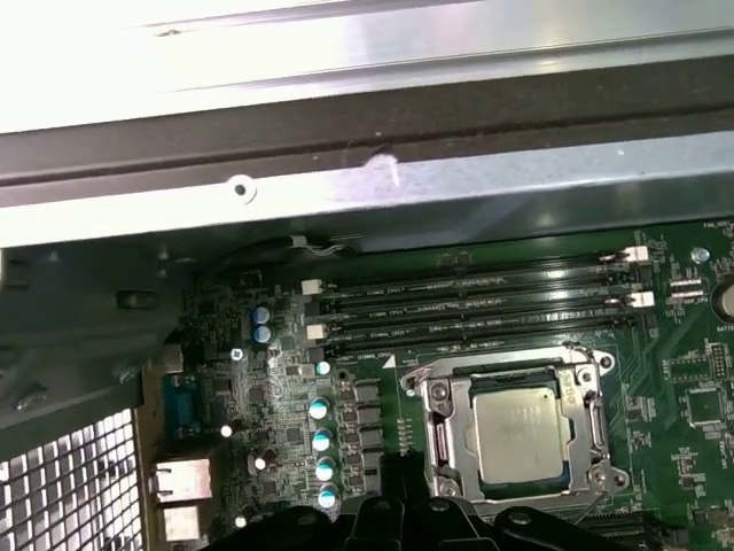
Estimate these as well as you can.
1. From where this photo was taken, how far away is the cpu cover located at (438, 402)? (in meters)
Roughly 0.214 m.
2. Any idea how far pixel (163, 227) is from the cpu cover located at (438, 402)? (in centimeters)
Roughly 16.8 cm.
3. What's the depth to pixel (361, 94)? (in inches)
Roughly 2.9 in.
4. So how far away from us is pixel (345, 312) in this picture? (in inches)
Roughly 8.6 in.
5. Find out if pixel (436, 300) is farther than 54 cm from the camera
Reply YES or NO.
NO.
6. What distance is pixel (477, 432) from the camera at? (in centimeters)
Roughly 21.0 cm.
